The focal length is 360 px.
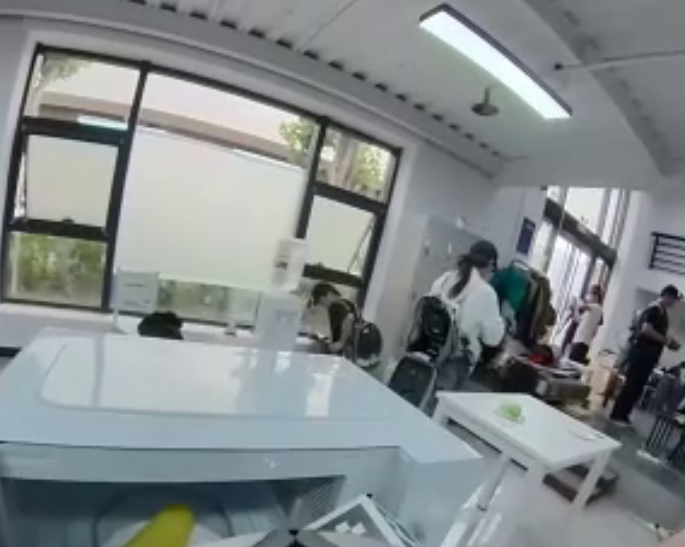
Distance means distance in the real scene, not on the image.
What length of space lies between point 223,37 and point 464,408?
2893mm

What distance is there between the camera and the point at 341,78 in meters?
2.996

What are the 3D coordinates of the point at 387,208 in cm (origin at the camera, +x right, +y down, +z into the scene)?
(45.3, -66.3, 379.3)

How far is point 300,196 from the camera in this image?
3356mm

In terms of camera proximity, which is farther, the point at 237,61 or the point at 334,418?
the point at 237,61

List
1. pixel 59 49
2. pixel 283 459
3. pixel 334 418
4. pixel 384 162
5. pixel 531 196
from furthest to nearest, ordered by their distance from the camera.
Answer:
pixel 531 196, pixel 384 162, pixel 59 49, pixel 334 418, pixel 283 459

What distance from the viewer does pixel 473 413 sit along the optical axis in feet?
4.338

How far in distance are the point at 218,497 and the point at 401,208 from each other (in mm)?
3403

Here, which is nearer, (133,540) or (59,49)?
(133,540)

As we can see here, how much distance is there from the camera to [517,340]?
4323mm

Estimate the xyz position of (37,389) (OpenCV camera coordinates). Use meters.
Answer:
(-0.248, 0.085, 0.226)

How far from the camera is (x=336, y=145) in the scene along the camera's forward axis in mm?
3462

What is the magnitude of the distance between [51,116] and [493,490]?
3.953m

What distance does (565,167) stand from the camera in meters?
3.298

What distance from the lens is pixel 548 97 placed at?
78.58 inches

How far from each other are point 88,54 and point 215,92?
1057 mm

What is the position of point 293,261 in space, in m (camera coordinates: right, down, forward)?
(-0.372, -0.097, 2.789)

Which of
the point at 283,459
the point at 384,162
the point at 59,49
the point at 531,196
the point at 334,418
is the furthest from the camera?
the point at 531,196

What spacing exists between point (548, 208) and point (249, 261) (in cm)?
395.7

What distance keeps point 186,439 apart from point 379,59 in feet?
10.053

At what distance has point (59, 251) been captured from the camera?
2.351 m

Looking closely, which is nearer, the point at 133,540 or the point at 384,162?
the point at 133,540

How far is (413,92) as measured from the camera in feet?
10.201
